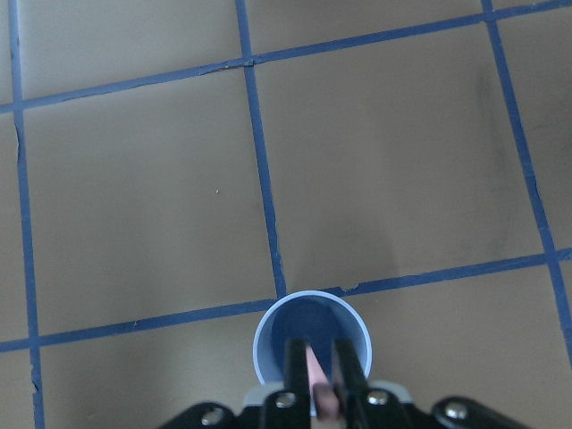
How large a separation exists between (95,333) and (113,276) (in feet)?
0.181

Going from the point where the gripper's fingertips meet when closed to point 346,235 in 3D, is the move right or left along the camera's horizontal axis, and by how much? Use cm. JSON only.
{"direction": "right", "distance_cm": 4.2}

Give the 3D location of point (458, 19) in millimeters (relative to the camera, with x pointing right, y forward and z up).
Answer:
(168, 407, 192)

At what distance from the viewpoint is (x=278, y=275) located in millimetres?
385

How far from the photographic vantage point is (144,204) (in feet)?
1.326

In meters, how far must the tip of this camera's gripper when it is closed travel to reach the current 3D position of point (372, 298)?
0.227

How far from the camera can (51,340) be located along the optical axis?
0.393 metres

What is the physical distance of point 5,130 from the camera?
0.425 metres

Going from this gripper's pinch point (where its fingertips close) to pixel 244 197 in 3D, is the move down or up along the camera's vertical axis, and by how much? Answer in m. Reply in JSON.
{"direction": "up", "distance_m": 0.074}

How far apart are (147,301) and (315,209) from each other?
0.591 feet

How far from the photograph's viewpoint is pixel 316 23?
16.42 inches

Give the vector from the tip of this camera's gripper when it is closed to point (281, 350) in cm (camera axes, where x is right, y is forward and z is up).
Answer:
(-1.7, 18.1, -5.4)

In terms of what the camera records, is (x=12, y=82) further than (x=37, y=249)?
Yes

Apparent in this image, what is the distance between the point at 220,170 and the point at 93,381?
229mm

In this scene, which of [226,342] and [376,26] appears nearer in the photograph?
[226,342]

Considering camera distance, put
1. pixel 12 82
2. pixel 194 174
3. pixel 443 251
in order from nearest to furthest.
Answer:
pixel 443 251
pixel 194 174
pixel 12 82

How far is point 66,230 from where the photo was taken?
0.406 m

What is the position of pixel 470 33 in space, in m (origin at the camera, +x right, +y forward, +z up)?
(0.178, 0.404, 0.177)

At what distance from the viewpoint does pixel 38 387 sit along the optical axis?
0.387 meters

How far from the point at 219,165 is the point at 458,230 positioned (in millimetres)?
232

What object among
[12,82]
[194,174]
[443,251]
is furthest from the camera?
[12,82]

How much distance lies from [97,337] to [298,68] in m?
0.322

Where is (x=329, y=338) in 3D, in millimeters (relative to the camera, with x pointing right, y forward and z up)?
(36, 361, -107)

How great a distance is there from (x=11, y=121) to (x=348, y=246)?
0.365 meters

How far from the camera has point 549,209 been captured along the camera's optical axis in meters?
0.377

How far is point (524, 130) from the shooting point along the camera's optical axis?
15.28 inches
